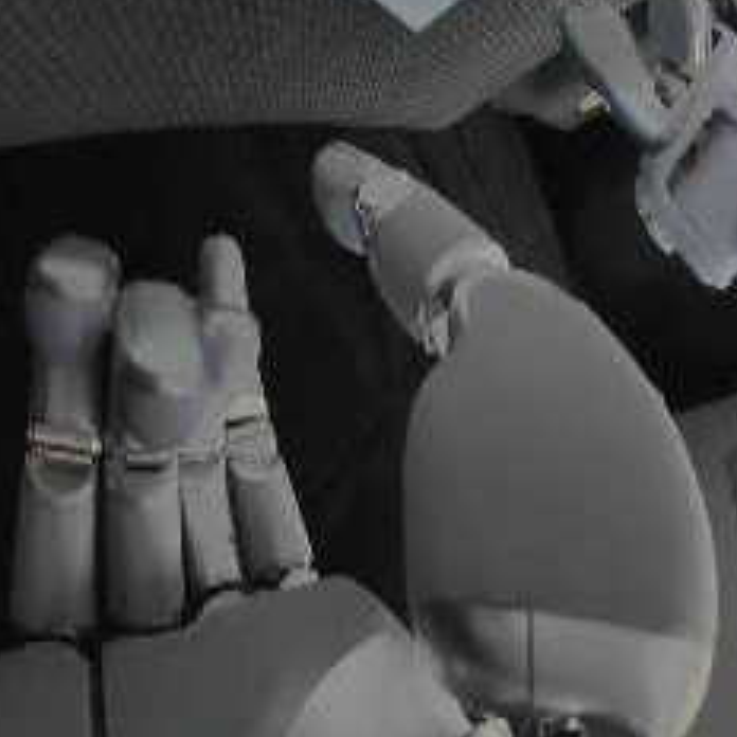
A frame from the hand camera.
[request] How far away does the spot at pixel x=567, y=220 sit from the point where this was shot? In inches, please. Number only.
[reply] 115.3
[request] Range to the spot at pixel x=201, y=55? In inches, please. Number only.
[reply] 8.9
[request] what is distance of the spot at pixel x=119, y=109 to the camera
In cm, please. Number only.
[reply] 22.0
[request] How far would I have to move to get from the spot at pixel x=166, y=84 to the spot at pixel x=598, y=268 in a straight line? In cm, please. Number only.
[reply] 327.6
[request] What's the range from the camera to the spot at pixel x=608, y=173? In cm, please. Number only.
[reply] 260.3
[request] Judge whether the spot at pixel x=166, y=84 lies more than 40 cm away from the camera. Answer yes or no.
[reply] no
